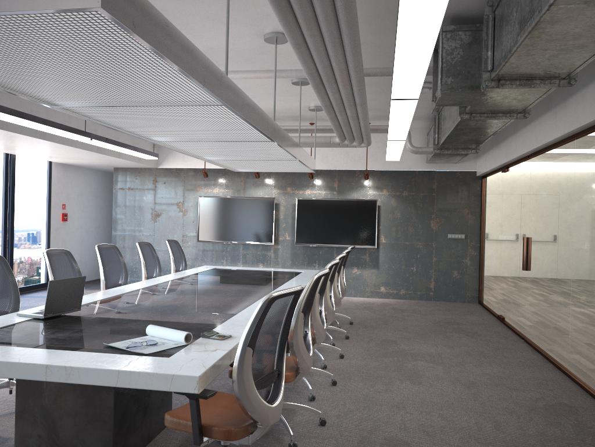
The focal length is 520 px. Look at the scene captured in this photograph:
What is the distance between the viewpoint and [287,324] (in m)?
2.88

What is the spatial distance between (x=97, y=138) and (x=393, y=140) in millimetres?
3763

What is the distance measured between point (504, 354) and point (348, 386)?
2.37m

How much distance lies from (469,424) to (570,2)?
115 inches

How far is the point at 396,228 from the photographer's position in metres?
10.1

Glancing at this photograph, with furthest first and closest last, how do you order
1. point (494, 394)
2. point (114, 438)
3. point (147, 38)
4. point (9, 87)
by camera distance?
point (494, 394) > point (9, 87) > point (114, 438) > point (147, 38)

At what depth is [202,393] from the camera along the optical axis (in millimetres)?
2550

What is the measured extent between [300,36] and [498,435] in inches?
126

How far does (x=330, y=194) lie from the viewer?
10.3 m

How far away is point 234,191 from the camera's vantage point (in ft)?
35.0

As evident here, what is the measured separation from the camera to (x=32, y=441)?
3.02m

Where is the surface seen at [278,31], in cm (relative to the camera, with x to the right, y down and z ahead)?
(-19, -188, 506)

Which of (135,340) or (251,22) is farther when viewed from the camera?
(251,22)

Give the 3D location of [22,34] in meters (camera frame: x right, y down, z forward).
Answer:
(-1.24, -0.85, 2.32)

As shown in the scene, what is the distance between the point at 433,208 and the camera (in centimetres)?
1003

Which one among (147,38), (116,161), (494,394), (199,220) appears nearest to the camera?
(147,38)

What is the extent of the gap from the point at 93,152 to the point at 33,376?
6597 millimetres

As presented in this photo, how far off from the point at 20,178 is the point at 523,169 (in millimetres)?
8590

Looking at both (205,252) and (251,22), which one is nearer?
(251,22)

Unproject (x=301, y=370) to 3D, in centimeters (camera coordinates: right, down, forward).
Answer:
(3, 104, 364)

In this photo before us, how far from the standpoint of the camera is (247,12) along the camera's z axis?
4606mm

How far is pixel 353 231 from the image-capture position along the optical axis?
10150mm

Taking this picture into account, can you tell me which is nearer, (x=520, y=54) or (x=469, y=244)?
(x=520, y=54)
